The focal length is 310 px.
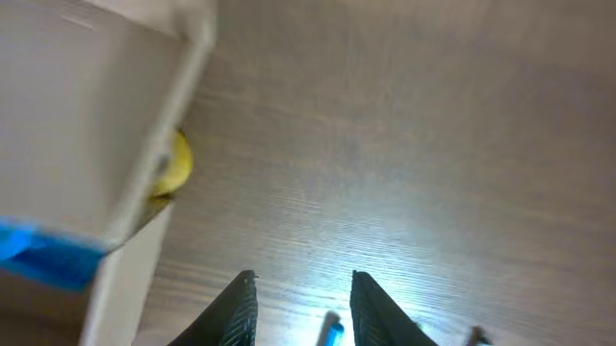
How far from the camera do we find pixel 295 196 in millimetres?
270

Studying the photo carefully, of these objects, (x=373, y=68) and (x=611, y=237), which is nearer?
(x=373, y=68)

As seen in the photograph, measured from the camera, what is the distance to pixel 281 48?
0.810ft

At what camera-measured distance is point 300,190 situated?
0.269 m

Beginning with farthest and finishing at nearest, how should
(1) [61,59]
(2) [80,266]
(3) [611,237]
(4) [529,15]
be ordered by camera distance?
(3) [611,237], (4) [529,15], (2) [80,266], (1) [61,59]

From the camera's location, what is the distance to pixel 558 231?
30.7 centimetres

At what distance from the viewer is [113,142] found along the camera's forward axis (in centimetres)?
17.7

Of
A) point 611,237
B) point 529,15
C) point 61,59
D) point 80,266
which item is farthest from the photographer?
point 611,237

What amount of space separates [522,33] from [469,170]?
12.6 cm

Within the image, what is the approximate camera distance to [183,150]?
0.243m

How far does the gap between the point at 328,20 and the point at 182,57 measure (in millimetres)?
117

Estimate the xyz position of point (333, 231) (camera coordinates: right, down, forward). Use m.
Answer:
(0.025, 0.053, 0.280)

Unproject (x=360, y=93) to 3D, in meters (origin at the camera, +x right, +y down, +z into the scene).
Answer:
(0.046, -0.065, 0.260)

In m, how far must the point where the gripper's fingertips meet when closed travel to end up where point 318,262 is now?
0.195

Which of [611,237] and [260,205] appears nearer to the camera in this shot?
[260,205]

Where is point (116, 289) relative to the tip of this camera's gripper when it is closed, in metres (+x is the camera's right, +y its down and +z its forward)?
(-0.109, 0.034, 0.084)

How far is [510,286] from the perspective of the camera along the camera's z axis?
31.3 cm

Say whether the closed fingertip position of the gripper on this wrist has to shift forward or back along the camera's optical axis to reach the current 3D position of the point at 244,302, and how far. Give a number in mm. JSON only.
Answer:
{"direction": "back", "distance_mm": 18}

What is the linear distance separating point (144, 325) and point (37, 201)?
0.551 feet

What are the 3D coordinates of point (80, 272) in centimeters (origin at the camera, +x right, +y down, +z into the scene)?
(-17.7, 7.9, 24.4)

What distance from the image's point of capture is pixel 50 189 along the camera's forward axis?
163mm

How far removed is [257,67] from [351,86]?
78 mm

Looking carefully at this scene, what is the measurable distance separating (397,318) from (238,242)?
0.733 feet

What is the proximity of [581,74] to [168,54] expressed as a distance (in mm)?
355

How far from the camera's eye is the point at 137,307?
252 mm

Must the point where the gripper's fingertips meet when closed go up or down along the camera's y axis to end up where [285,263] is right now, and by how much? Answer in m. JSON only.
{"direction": "down", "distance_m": 0.048}

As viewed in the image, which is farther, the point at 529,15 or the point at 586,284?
the point at 586,284
